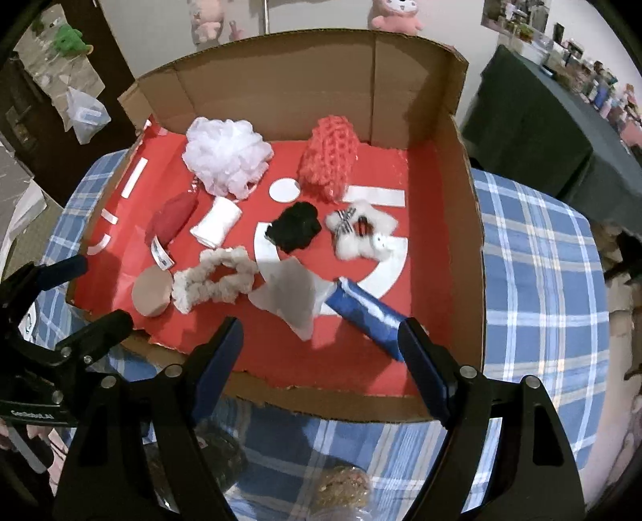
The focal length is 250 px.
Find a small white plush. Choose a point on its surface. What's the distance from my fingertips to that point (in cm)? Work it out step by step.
Where the fingertips would meet: pixel (320, 323), depth ≈ 12.9 cm
Small white plush: pixel (362, 229), depth ≈ 20.7 cm
Forward = object depth - fingertip depth = 20.7 - 12.9 = 7.8 cm
Right of the fingertips ≈ 3.6 cm
Down from the fingertips ≈ -5.9 cm
Distance = sqrt(forward^2 + right^2 + down^2) = sqrt(7.8^2 + 3.6^2 + (-5.9)^2) = 10.4 cm
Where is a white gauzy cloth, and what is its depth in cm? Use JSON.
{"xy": [210, 232], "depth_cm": 21.1}
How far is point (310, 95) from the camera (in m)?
0.215
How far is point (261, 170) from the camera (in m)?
0.239
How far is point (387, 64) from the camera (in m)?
0.167
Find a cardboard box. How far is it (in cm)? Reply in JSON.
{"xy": [397, 87], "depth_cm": 18.7}
